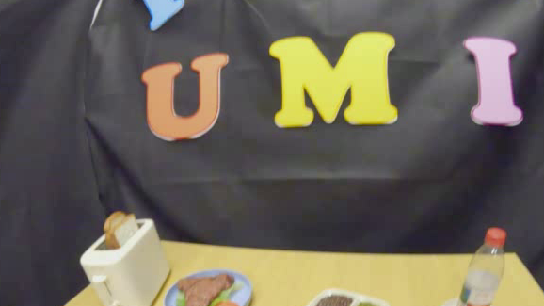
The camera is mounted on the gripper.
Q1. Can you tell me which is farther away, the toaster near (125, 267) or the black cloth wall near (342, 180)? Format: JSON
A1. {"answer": "black cloth wall"}

